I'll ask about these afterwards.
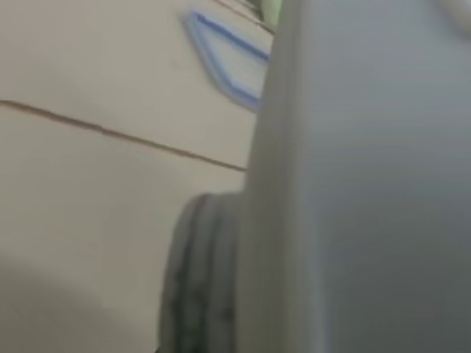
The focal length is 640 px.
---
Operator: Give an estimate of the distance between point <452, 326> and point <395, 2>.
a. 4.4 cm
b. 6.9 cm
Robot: a
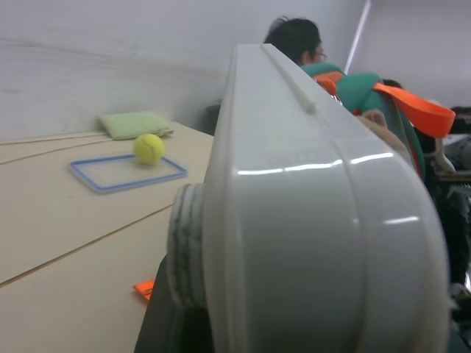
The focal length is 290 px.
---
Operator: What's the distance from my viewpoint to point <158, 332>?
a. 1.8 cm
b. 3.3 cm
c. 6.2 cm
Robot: c
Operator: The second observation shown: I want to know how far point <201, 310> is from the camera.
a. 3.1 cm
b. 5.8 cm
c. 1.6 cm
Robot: b
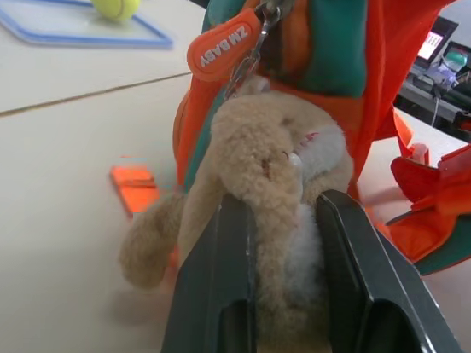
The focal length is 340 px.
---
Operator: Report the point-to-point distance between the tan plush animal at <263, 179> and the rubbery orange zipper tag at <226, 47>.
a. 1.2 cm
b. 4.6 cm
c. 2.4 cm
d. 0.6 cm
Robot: b
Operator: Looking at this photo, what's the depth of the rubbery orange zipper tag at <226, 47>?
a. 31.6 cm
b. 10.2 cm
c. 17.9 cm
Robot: b
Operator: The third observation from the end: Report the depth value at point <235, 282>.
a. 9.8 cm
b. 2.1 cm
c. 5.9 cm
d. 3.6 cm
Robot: c
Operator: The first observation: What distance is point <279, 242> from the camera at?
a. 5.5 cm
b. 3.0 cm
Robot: a
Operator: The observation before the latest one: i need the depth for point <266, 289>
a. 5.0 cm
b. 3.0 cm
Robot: a
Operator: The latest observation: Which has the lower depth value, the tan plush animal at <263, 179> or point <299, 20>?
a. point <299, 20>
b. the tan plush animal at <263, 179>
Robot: b
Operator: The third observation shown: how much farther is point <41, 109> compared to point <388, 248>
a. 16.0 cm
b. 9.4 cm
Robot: a
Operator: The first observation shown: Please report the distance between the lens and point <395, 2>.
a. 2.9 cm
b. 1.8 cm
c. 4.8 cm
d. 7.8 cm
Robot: d
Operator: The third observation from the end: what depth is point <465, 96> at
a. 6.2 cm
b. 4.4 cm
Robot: a
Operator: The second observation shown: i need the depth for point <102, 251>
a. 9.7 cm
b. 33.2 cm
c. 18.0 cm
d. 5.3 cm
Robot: b
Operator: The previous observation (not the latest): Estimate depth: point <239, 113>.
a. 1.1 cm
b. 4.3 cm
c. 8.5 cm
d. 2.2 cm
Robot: c
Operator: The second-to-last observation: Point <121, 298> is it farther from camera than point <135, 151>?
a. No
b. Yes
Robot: a
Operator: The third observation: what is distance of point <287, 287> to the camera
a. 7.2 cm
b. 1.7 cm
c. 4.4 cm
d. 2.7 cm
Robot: a
